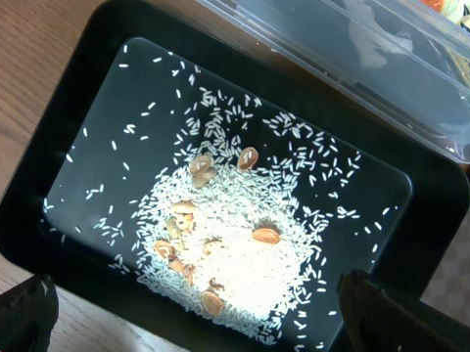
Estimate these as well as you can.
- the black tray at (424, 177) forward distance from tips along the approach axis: 0.13 meters.
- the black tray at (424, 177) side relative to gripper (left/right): Right.
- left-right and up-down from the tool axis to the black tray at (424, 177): Right 0.17 meters and down 0.03 meters.
